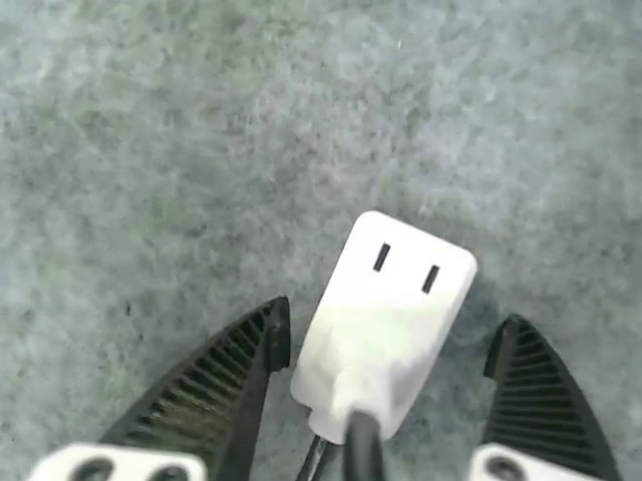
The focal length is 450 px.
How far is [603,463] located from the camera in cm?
7.6

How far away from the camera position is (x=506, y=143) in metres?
0.130

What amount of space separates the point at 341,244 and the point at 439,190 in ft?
0.108

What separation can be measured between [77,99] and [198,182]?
0.191ft

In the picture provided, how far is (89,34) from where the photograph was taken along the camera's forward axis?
16.8 centimetres

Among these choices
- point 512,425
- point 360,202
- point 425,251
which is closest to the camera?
point 512,425

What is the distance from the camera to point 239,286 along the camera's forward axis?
14.3cm

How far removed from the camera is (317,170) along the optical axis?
14.1cm

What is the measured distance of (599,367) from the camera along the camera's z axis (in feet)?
0.393

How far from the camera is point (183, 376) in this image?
0.309ft

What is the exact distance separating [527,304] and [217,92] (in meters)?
0.119

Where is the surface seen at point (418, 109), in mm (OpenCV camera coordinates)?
(31, -38, 137)

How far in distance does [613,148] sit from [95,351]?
167 millimetres

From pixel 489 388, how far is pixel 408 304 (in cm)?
3.6

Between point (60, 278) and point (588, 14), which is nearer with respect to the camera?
point (588, 14)

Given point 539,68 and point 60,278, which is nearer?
point 539,68

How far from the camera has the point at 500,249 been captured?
0.421 ft

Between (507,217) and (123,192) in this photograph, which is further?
(123,192)

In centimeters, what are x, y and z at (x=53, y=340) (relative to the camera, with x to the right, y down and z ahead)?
(-8.8, 3.5, 15.4)

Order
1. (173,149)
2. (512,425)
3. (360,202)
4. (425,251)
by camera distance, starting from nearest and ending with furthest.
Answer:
(512,425) → (425,251) → (360,202) → (173,149)

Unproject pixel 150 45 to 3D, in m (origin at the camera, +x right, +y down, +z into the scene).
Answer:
(-0.059, -0.069, 0.165)

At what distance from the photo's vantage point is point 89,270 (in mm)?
154

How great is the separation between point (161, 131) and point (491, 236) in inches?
4.50
